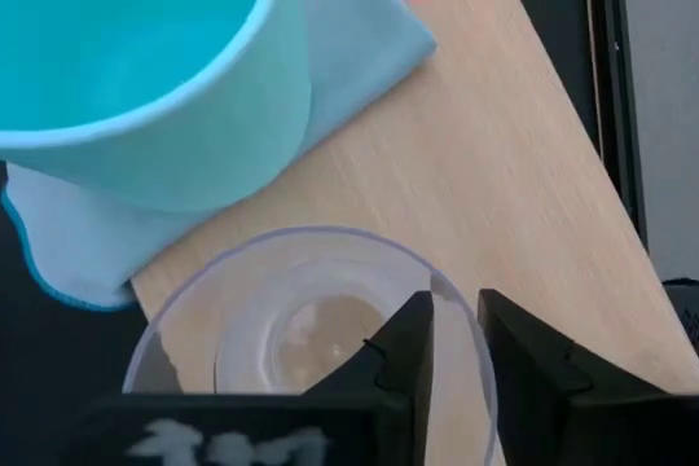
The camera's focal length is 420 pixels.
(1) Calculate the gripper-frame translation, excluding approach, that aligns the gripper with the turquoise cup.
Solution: 11.8 centimetres to the left; 6.4 centimetres up
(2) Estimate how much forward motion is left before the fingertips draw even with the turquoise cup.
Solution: 5.9 centimetres
